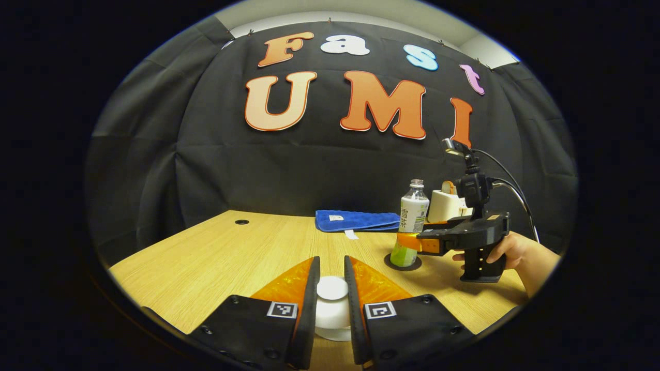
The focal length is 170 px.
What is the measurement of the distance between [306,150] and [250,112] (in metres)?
0.33

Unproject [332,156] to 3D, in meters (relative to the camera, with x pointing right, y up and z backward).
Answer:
(0.009, 0.133, -0.650)

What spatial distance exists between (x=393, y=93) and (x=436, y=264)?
72.6 cm

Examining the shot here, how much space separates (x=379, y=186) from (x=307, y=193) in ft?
1.00

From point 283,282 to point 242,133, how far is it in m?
0.70

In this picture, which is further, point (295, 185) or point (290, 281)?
point (295, 185)

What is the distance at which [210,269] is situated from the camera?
0.771 ft

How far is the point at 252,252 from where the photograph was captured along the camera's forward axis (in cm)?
36.3

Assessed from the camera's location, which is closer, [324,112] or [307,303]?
[307,303]

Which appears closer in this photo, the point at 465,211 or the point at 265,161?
the point at 465,211

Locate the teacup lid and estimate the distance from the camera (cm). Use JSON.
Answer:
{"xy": [332, 288], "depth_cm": 9.6}

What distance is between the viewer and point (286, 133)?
0.62m

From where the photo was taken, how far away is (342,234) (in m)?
0.55

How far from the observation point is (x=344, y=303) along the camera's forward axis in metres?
0.08

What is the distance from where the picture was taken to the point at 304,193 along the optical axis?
0.68m

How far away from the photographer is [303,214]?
27.78 inches

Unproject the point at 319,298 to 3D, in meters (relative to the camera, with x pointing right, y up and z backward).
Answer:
(-0.007, -0.087, -0.088)

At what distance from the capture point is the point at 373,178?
0.66 m
